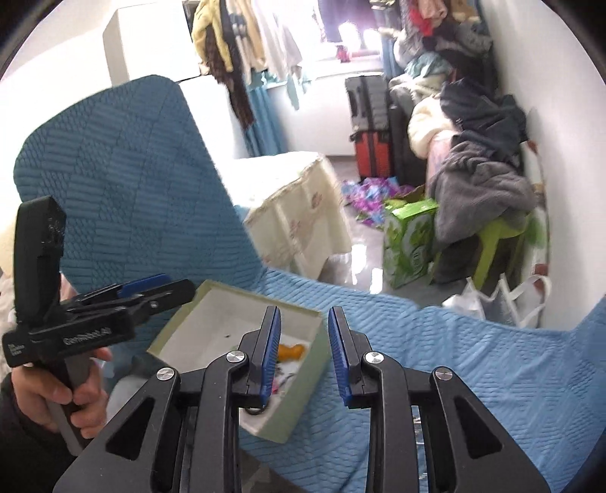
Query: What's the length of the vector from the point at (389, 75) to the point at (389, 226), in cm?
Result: 140.6 cm.
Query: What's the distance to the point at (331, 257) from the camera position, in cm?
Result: 117.3 cm.
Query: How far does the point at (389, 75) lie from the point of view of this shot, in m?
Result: 1.304 m.
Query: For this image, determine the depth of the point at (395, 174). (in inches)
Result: 54.1 in.
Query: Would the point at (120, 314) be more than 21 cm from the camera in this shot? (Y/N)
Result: N.
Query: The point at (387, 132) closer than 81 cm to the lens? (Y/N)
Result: N.
